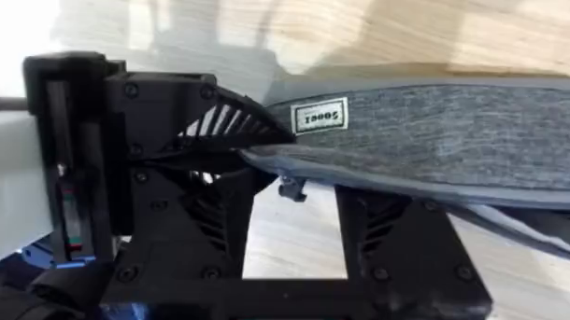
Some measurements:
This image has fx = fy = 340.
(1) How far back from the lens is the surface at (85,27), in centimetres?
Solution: 27.2 cm from the camera.
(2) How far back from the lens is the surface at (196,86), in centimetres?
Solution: 16.7 cm from the camera.
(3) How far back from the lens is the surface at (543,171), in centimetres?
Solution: 15.7 cm from the camera.
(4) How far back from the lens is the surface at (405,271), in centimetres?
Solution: 11.1 cm from the camera.
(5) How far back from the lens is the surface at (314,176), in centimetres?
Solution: 19.4 cm from the camera.
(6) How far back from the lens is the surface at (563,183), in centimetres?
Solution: 15.5 cm from the camera.
